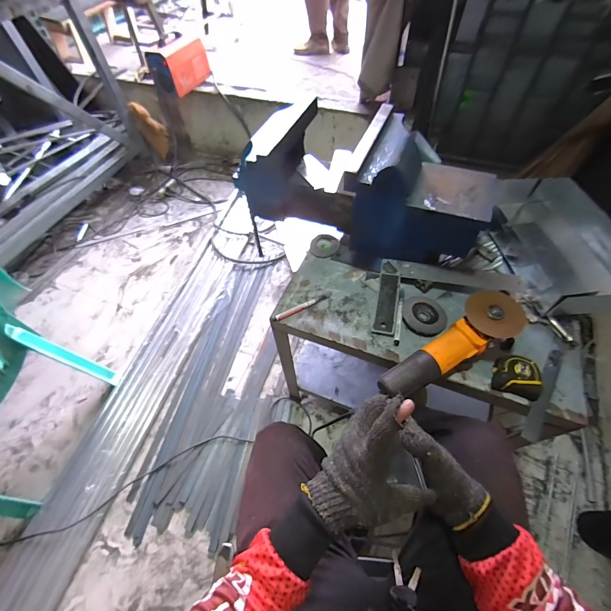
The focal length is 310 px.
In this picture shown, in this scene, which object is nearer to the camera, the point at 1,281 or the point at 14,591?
the point at 1,281

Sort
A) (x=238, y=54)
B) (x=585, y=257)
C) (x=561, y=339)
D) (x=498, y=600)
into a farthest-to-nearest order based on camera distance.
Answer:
1. (x=238, y=54)
2. (x=585, y=257)
3. (x=561, y=339)
4. (x=498, y=600)

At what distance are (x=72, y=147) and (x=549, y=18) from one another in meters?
2.374

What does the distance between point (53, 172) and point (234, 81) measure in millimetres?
1258

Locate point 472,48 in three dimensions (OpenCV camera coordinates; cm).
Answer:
(66.9, -103.1, 123.9)

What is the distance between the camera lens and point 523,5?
1087 millimetres

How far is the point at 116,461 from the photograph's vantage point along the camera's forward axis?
1.007m

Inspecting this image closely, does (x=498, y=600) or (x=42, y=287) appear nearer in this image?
(x=498, y=600)

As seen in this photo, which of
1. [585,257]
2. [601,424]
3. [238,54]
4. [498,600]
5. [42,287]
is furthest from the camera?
[238,54]

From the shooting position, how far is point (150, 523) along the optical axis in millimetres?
927

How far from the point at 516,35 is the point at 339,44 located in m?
1.468

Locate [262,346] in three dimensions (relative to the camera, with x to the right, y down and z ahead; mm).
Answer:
(-174, 166, 1244)

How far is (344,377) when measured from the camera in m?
1.002

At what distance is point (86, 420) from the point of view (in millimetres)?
1099

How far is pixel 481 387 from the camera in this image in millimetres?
579

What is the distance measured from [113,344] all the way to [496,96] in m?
1.937

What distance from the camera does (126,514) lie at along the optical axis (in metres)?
0.938

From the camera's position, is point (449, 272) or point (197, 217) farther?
point (197, 217)

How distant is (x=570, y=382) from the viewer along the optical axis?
57.1 cm

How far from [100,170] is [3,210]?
46.6 centimetres

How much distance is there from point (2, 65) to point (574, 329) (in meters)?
1.966

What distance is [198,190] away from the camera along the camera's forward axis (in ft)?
5.878

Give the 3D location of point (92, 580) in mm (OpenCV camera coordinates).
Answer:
(-588, 761, 853)
